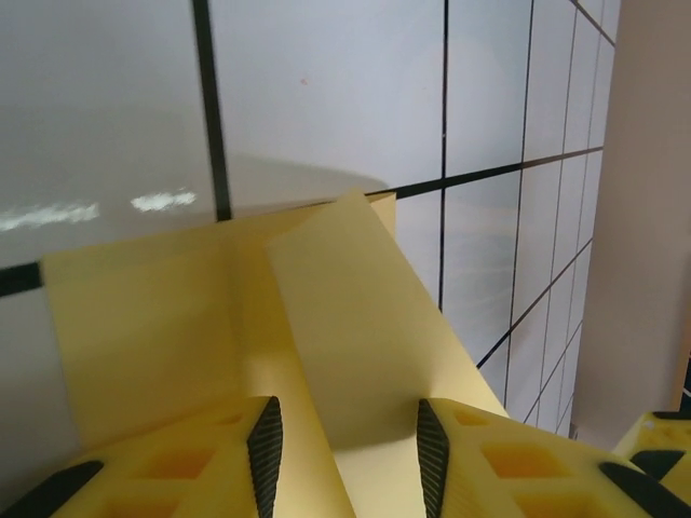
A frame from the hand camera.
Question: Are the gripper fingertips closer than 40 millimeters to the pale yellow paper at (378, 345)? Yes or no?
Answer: Yes

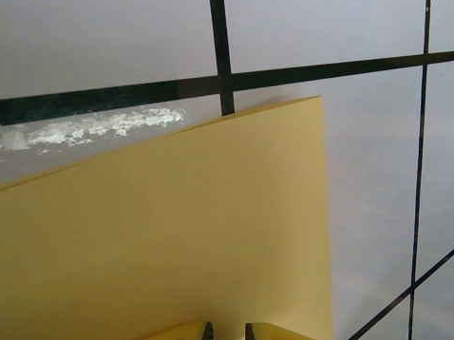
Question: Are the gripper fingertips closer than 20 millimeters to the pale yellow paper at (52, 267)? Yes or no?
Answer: No

